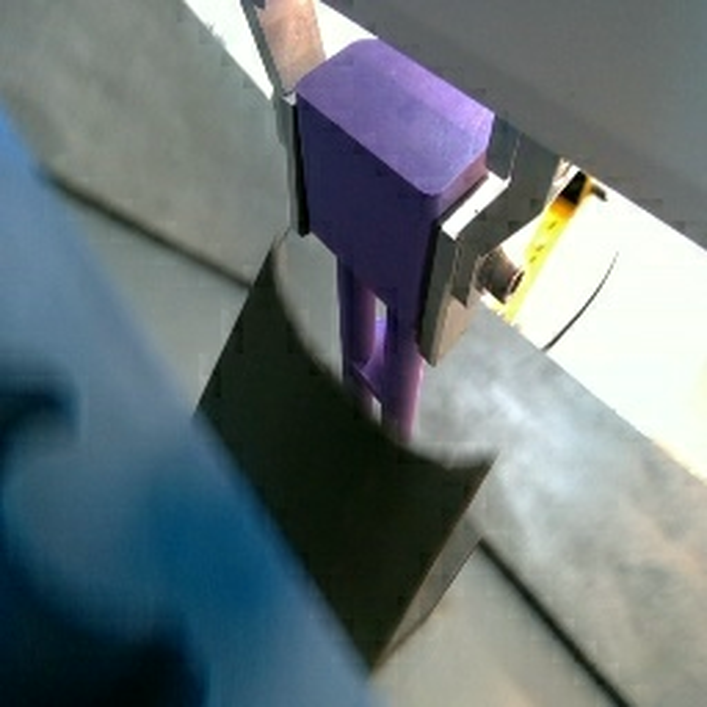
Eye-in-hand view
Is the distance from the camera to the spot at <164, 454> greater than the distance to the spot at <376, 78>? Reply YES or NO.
NO

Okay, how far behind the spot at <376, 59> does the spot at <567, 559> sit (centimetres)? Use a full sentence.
The distance from the camera to the spot at <567, 559> minus the distance to the spot at <376, 59> comes out to 20.9 cm.

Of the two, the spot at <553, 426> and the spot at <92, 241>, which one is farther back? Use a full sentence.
Comparing how far the spot at <553, 426> and the spot at <92, 241> are from the camera, the farther is the spot at <553, 426>.

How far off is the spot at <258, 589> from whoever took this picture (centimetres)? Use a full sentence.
From the viewpoint of this photo, the spot at <258, 589> is 6.6 cm away.

